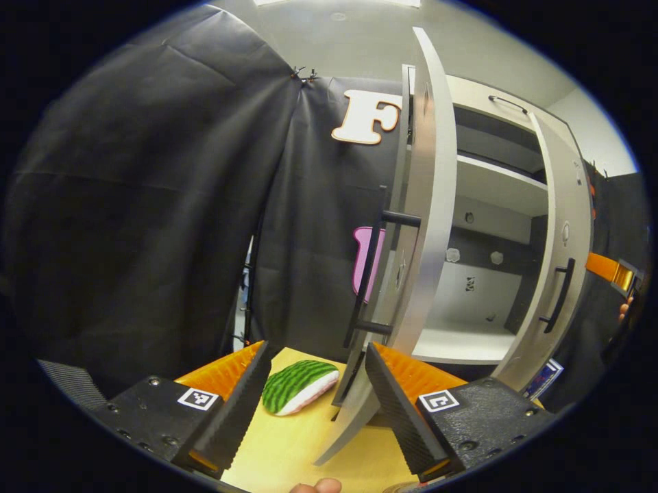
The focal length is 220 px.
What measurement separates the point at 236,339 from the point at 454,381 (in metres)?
0.707

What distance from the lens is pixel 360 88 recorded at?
63.6 cm

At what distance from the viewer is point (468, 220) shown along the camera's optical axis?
1.842ft

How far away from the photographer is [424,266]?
0.378ft

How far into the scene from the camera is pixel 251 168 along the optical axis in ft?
1.738

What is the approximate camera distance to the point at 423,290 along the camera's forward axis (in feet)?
0.380

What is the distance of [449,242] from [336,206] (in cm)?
36.0

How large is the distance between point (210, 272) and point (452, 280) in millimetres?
658

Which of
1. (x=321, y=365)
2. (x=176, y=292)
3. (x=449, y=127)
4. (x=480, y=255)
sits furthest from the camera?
(x=480, y=255)

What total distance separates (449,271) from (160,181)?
77.0cm

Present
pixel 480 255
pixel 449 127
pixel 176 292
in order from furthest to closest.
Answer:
pixel 480 255
pixel 176 292
pixel 449 127

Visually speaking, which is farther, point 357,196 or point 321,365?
point 357,196

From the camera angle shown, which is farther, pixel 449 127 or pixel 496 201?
pixel 496 201

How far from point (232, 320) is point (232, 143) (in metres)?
0.560

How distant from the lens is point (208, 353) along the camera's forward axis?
47.4 centimetres

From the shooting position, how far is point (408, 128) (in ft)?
1.070

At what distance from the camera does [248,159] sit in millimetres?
514

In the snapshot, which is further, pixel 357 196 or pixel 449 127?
pixel 357 196

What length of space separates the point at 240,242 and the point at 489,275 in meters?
0.738

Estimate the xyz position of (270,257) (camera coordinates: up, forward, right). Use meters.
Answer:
(-0.036, 0.631, -0.173)

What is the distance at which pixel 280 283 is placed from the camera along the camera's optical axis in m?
0.651

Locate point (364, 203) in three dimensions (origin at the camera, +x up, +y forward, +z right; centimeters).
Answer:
(14.6, 63.2, 10.5)

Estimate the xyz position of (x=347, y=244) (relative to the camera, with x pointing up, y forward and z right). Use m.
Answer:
(0.008, 0.646, 0.054)
